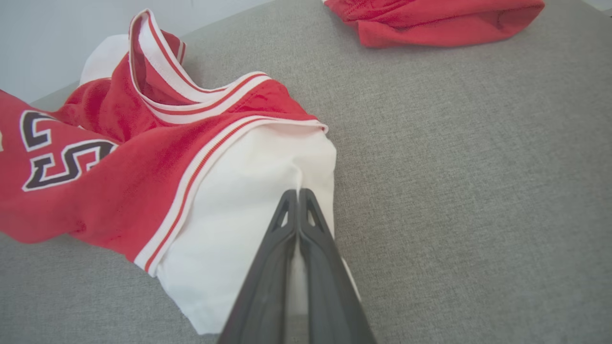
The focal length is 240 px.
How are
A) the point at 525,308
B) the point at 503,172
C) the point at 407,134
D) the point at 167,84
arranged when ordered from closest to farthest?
the point at 525,308
the point at 503,172
the point at 407,134
the point at 167,84

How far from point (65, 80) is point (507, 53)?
32.99 inches

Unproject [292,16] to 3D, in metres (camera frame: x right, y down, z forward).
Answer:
(-0.017, -0.206, 0.273)

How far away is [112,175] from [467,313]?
0.678ft

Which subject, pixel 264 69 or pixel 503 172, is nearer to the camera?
pixel 503 172

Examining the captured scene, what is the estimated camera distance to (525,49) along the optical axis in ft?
0.557

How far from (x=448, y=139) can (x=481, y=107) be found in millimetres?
36

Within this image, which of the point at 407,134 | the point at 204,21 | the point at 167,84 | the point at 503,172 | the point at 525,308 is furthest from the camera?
the point at 204,21

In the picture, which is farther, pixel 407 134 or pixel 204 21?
pixel 204 21

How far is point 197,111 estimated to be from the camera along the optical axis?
18.9 centimetres

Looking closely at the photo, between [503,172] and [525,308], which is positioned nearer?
[525,308]

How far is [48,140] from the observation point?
0.534ft

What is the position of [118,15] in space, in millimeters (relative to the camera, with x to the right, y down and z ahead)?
(-381, -352, 446)

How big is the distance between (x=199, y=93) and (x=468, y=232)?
0.742 feet

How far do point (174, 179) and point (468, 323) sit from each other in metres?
0.172

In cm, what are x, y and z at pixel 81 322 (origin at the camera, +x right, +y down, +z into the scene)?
(-15.4, 9.1, 15.0)

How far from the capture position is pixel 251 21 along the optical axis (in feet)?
0.974

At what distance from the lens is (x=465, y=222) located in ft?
0.403

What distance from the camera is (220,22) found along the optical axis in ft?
1.063

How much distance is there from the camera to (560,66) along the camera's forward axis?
15.5 cm

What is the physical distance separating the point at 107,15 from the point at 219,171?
23.07 inches

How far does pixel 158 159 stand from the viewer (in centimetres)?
14.4

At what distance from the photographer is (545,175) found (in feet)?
0.402
